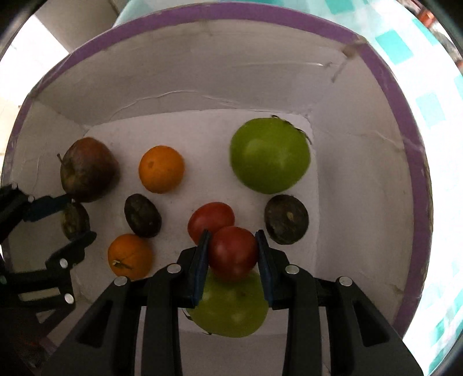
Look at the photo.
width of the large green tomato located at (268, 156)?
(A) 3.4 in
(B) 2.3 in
(B)
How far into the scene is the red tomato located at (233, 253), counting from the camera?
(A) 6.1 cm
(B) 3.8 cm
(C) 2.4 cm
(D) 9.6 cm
(D)
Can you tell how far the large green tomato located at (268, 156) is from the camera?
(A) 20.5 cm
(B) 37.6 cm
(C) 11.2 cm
(C)
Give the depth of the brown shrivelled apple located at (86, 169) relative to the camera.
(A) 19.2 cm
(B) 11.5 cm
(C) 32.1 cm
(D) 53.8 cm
(B)
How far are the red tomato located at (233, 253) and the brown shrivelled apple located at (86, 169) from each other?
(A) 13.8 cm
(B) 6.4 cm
(A)
